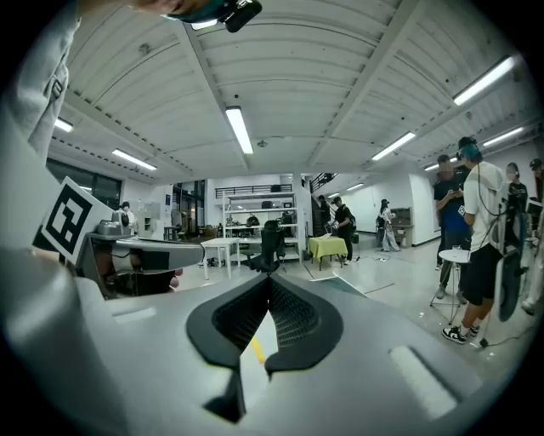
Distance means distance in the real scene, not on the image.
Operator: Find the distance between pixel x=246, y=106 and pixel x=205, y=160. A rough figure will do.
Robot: 225 cm
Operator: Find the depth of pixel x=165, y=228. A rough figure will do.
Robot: 439 cm
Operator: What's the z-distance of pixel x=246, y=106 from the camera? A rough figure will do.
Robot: 168 cm
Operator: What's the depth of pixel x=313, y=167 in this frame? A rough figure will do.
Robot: 388 cm
